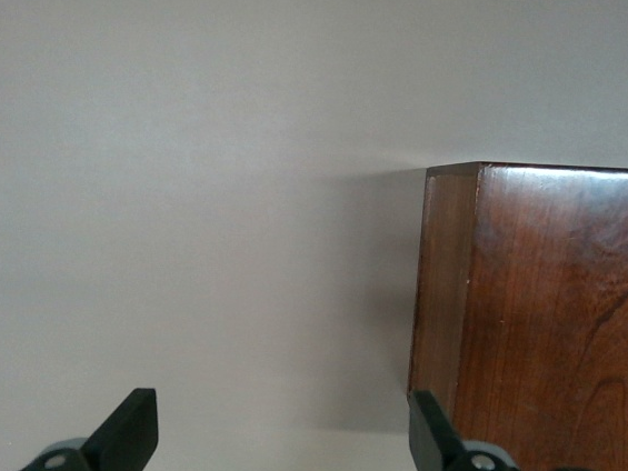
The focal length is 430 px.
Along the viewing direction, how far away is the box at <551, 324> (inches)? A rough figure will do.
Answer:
16 in
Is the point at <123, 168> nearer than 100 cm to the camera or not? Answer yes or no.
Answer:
Yes
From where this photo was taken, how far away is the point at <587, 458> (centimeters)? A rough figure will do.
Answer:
43 cm
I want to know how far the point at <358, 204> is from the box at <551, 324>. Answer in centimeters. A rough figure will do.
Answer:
29 cm
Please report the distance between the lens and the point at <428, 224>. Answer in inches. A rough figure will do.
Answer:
23 in
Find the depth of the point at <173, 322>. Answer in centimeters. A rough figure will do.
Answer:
65 cm
